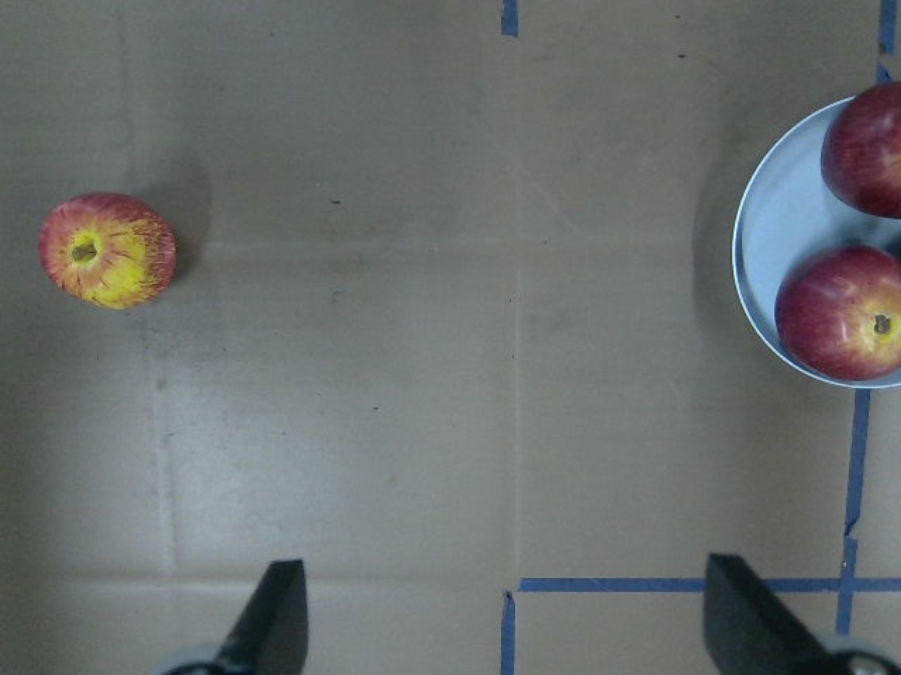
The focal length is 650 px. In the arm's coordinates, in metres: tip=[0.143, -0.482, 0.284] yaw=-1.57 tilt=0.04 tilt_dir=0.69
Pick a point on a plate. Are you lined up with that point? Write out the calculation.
Plate: at (790, 218)
Going straight down, the gripper lands at: (486, 393)
Offset right in the picture ~ 0.196 m
Offset up in the picture ~ 0.112 m
Picture right, in the arm's axes = (cos(yaw), sin(yaw)) = (cos(-1.57), sin(-1.57)) = (0.001, -1.000)
Picture up, in the arm's axes = (-sin(yaw), cos(yaw)) = (1.000, 0.001)
Move = offset right * picture right + offset up * picture up = 0.196 * (0.001, -1.000) + 0.112 * (1.000, 0.001) = (0.112, -0.196) m
New position = tip + move = (0.143, -0.482) + (0.112, -0.196) = (0.255, -0.678) m
Length of the move = sqrt(0.112**2 + (-0.196)**2) = 0.226 m
Lined up (within 0.02 m)? 0.226 >= 0.02, so no
